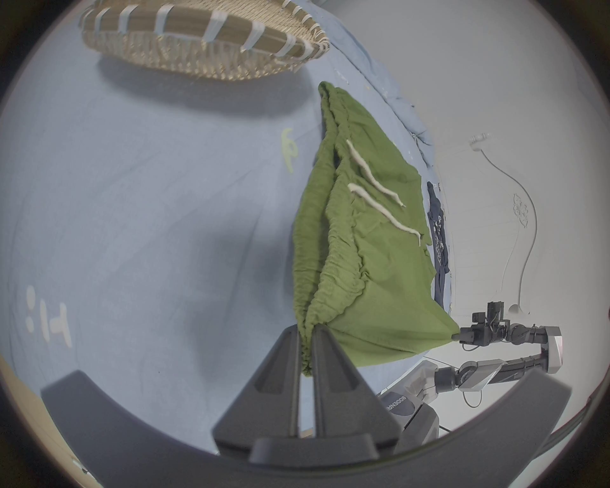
In this image, the depth of the spot at column 371, row 374 is roughly 19.9cm.
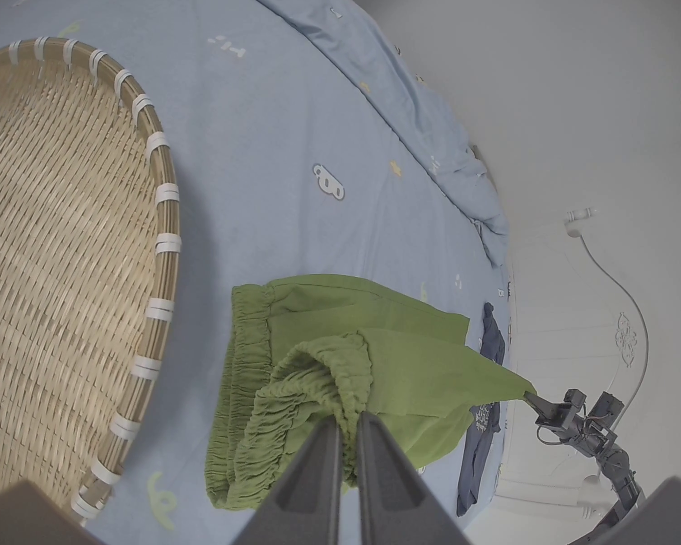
In this image, the depth of the spot at column 184, row 111 is roughly 17.1cm.
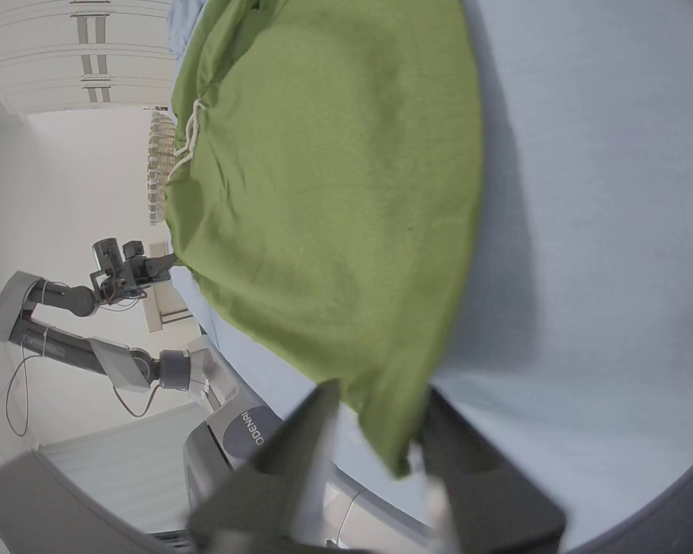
In this image, the depth of the spot at column 235, row 66 is roughly 15.5cm.
